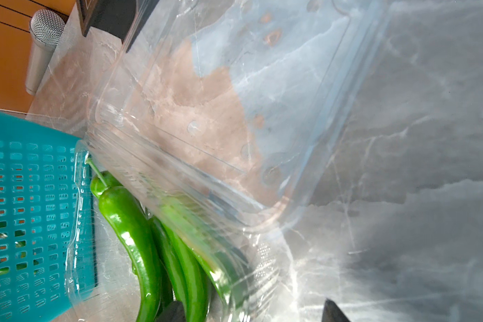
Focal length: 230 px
Prompt: From the wrist camera's view, if the gripper slides right, is it moving toward or away from the pepper near x=120, y=207?
Response: away from

Prompt: From the wrist camera's view, if the gripper slides right, is it moving toward or away from the pepper near x=120, y=207?
Response: away from

